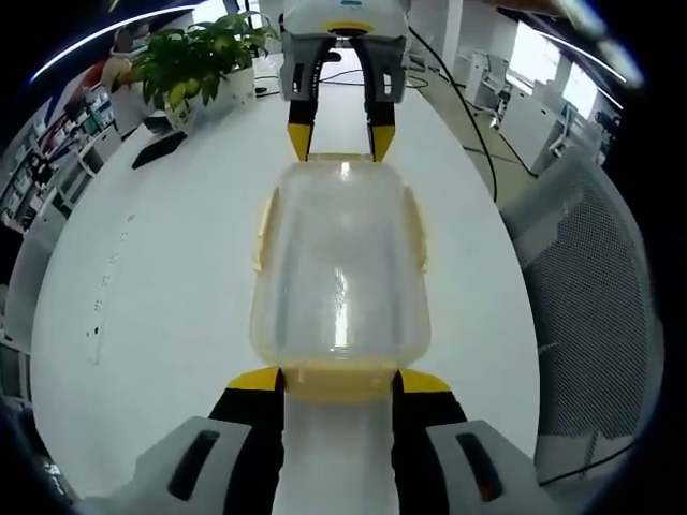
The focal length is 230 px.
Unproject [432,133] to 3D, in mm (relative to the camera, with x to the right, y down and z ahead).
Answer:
(177, -254, 357)

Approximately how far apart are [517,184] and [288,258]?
7.598ft

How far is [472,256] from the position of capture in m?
0.227

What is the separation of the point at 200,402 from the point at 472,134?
289.9 cm

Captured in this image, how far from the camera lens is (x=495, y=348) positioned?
17.7 centimetres

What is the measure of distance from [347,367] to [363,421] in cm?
9.0

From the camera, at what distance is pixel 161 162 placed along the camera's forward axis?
0.354m

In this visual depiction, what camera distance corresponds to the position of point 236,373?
171 mm

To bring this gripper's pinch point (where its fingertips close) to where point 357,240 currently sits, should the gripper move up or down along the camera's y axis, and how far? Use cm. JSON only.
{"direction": "up", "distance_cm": 7.2}

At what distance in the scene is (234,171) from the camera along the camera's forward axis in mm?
304

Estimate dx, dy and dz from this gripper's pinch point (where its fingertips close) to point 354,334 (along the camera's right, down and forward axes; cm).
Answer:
(1.4, 0.2, 4.3)

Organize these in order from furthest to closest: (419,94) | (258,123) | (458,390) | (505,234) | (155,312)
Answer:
(419,94)
(258,123)
(505,234)
(155,312)
(458,390)

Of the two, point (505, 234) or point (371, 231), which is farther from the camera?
point (505, 234)

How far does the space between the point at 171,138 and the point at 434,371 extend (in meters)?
0.693

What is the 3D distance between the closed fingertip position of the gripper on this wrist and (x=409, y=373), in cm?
4.5

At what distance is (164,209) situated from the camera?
0.900ft

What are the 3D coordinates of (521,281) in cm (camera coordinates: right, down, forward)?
(22.0, 1.9, 21.0)

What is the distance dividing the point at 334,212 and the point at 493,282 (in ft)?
0.618

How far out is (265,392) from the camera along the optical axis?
8.3 cm

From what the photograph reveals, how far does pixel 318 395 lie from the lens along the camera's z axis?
109mm

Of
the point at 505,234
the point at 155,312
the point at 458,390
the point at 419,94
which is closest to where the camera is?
the point at 458,390

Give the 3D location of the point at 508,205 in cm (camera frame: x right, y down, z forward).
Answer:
(24.2, -8.6, 25.2)

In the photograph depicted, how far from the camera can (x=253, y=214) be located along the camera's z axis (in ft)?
0.845

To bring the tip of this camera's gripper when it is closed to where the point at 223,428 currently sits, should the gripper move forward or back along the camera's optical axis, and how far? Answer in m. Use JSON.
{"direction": "back", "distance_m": 0.072}

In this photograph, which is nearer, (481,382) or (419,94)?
(481,382)

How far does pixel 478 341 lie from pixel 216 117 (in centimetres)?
69.7

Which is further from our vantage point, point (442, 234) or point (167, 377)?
point (442, 234)
